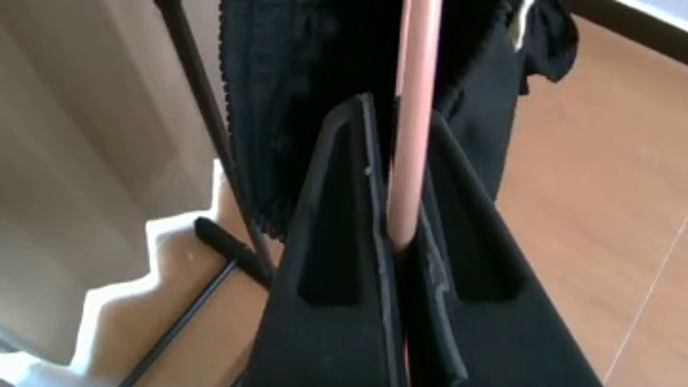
Point x=196, y=312 from point x=162, y=245, distance, in m? -> 0.17 metres.
Point x=622, y=93 from point x=230, y=365, distance, in m? -> 1.07 metres.
Point x=194, y=382 from point x=552, y=262, distance, in m? -> 0.73 metres.
Give the depth of point x=230, y=365 relative to the camera. Answer in m. -> 1.17 metres.
Which of point x=552, y=262 or point x=622, y=93 is the shorter distance from the camera? -> Point x=552, y=262.
the depth at point x=162, y=245, in m? -> 1.30 metres.
How far away from the viewer does point x=552, y=211 sit, in m? -> 1.31 metres.
How far is point x=194, y=382 from where the picture was taken, in m? -> 1.16 metres.
